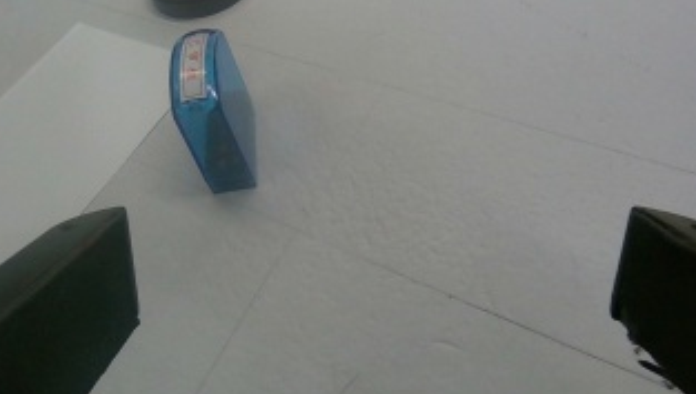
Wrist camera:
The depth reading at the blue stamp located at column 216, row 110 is 7.1 inches.
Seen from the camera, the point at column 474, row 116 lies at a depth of 9.0 inches.
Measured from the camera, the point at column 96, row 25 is 11.8 inches away.
